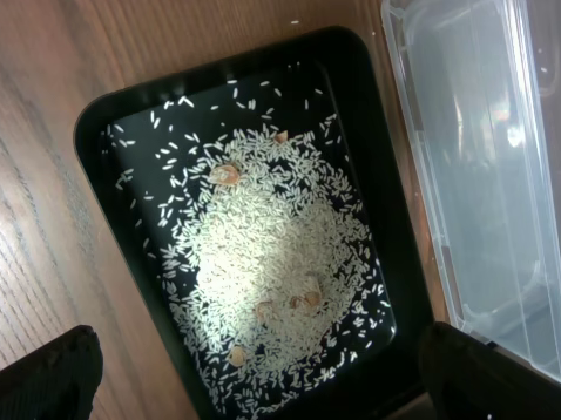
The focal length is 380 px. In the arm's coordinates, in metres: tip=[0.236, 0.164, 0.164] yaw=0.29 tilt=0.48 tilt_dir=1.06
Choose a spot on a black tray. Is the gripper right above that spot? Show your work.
Black tray: at (376, 385)
Spot straight below the gripper: (166, 227)
Offset right in the picture ≈ 0.170 m
Offset up in the picture ≈ -0.143 m
Picture right, in the arm's axes = (cos(yaw), sin(yaw)) = (cos(0.29), sin(0.29)) = (0.958, 0.286)
Picture up, in the arm's axes = (-sin(yaw), cos(yaw)) = (-0.286, 0.958)
Move = offset right · picture right + offset up · picture up = 0.170 · (0.958, 0.286) + (-0.143) · (-0.286, 0.958) = (0.204, -0.088) m
New position = tip + move = (0.236, 0.164) + (0.204, -0.088) = (0.440, 0.076) m
Distance to move = √(0.204² + (-0.088)²) = 0.222 m
Lined up (within 0.02 m)? 0.222 ≥ 0.02, so no
